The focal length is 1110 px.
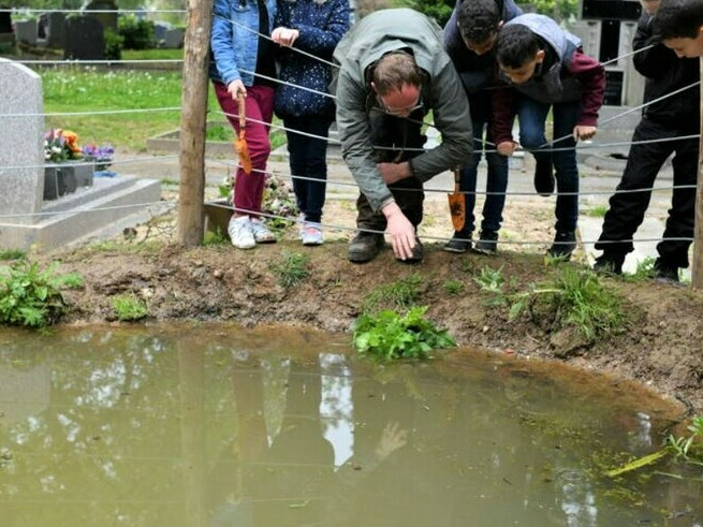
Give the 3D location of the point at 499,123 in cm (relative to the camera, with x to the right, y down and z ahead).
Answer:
(72, -68, 542)

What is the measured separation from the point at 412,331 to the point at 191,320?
113cm

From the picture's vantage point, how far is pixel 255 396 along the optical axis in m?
4.70

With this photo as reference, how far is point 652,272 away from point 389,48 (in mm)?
1794

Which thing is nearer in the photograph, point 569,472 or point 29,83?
point 569,472

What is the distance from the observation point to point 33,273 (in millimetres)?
5447

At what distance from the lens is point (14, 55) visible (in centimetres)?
2025

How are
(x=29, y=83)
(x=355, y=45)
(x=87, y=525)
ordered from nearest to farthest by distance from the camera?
(x=87, y=525)
(x=355, y=45)
(x=29, y=83)

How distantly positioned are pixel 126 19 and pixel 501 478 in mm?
23622

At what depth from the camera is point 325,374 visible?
4.95 metres

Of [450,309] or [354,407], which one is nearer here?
[354,407]

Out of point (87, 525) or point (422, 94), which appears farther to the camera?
point (422, 94)

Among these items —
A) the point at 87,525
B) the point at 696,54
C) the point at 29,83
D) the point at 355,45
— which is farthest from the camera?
the point at 29,83

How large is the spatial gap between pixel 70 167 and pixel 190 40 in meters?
1.63

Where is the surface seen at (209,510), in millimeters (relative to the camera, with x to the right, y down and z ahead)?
(-464, 809, 3644)

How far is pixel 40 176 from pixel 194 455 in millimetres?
2968

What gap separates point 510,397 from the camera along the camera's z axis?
473 cm

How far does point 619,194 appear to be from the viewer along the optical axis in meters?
5.52

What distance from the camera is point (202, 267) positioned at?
18.8ft

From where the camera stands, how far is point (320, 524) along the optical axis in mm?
3543

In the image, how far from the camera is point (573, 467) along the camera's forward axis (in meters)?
4.02

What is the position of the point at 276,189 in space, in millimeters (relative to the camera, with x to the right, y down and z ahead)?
(-516, -509, 7629)

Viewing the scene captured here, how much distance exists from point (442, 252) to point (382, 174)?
63cm
